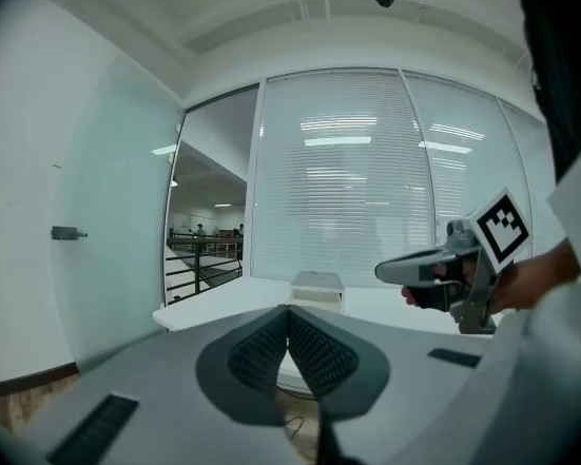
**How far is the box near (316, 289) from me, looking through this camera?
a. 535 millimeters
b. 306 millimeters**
a

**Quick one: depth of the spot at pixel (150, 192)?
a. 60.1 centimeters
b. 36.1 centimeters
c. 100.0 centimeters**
c

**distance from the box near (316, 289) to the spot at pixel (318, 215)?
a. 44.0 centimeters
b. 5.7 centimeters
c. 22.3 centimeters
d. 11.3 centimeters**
a

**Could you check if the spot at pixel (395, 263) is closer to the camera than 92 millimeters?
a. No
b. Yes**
a

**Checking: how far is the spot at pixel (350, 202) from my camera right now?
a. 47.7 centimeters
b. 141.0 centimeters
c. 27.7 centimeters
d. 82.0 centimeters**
d

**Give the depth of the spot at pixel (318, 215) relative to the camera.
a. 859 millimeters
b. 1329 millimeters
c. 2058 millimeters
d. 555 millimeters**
a

